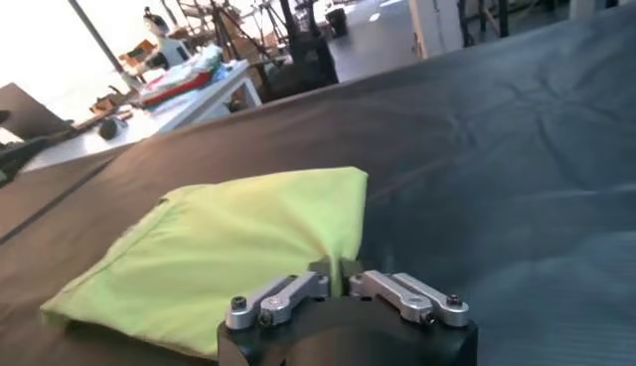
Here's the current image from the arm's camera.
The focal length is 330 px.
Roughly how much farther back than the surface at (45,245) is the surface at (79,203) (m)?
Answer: About 0.092 m.
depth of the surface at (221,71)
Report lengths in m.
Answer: About 1.126 m.
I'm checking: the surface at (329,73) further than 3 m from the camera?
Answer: no
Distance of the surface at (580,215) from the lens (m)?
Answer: The depth is 0.210 m.
